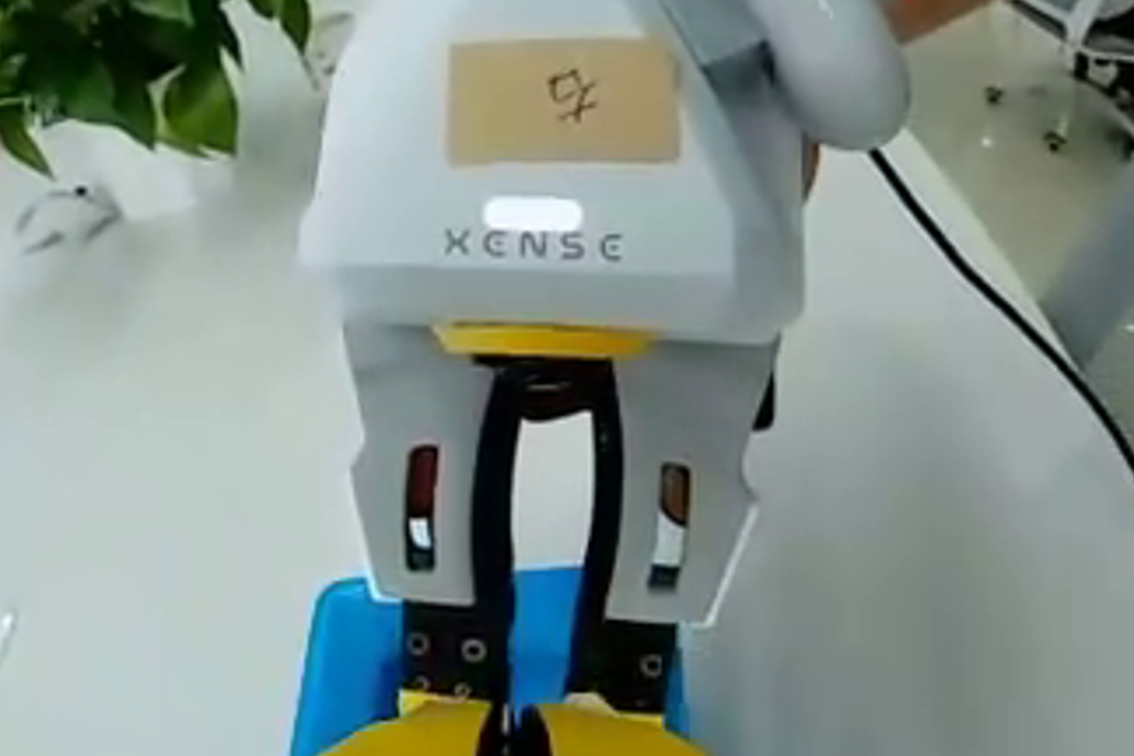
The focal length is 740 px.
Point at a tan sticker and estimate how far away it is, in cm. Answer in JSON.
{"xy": [530, 103], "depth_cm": 8.1}
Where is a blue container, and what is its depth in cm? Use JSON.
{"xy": [348, 684], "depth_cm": 24.0}
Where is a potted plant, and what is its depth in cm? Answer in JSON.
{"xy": [92, 26], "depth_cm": 41.2}
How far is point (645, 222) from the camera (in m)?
0.080
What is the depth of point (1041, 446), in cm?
28.2
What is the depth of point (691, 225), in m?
0.080
